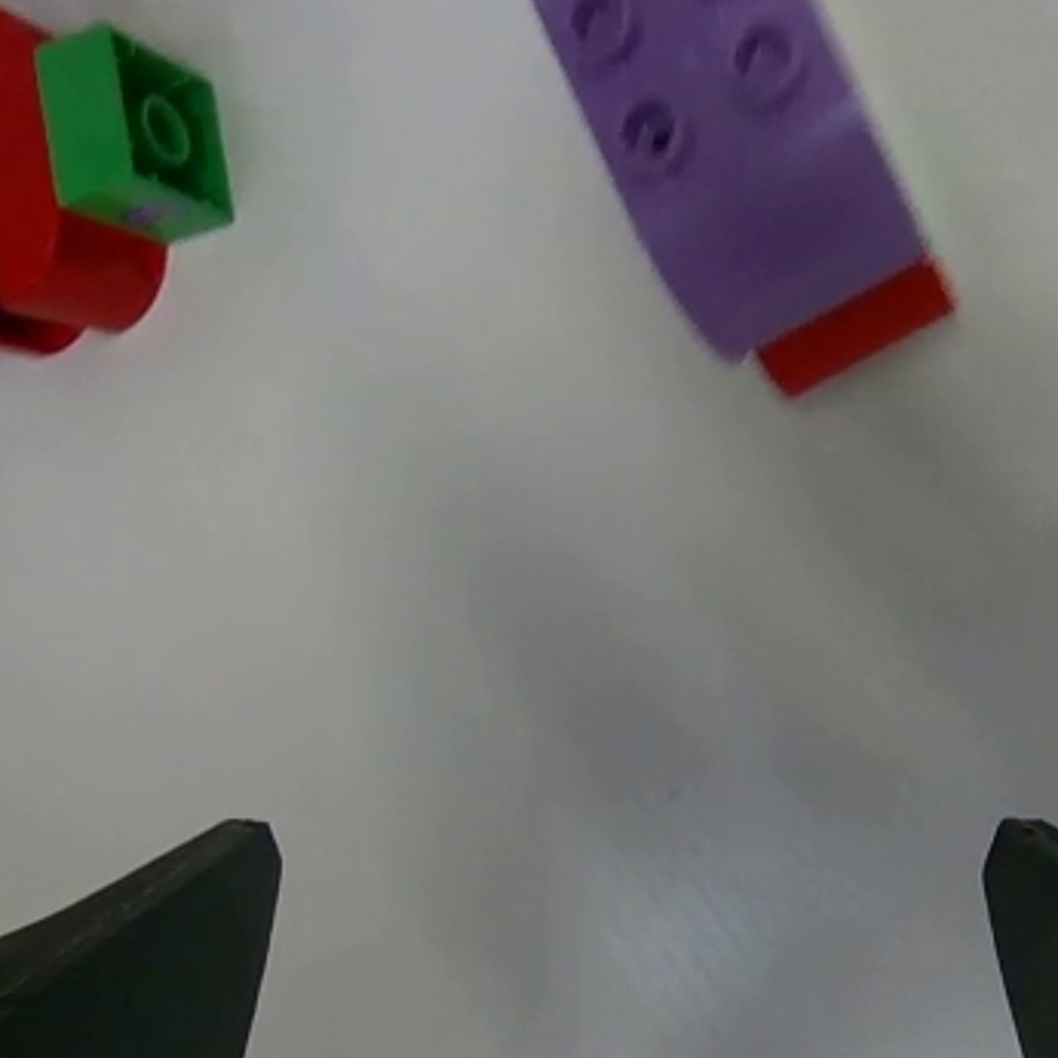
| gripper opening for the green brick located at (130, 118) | 3.6 cm |
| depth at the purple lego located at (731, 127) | 14.7 cm |
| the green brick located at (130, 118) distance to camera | 24.1 cm |
